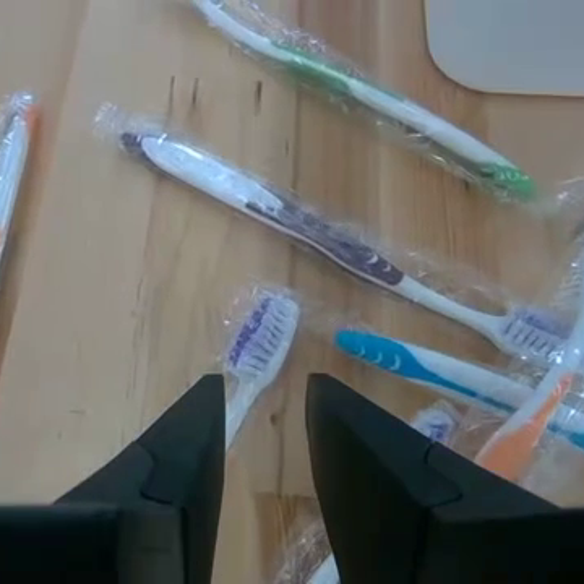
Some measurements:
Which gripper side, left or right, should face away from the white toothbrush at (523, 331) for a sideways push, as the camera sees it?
left

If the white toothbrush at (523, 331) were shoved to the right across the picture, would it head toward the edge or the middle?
the edge

